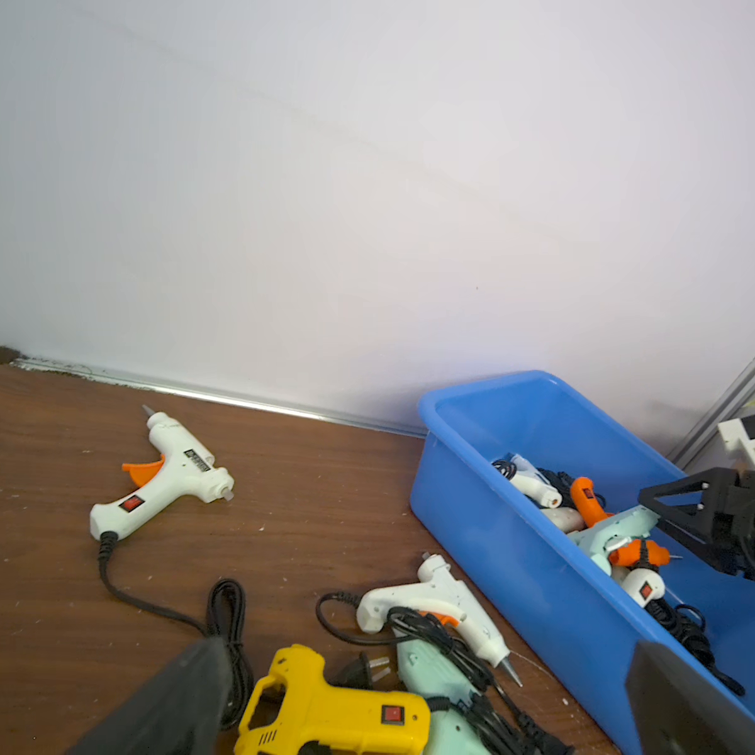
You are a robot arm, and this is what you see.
1. Does moving the glue gun @ <185, 473> to the image centre require increasing its x-coordinate?
A. no B. yes
B
2. Imagine wiping the image blank with a sideways stroke beginning at the right border. Does the bright blue box @ <563, 604> vanish ahead of the centre point?
A. yes B. no
A
3. When laying out callouts, which side of the glue gun @ <185, 473>, left or right, is nearer the gripper?
A. right B. left
A
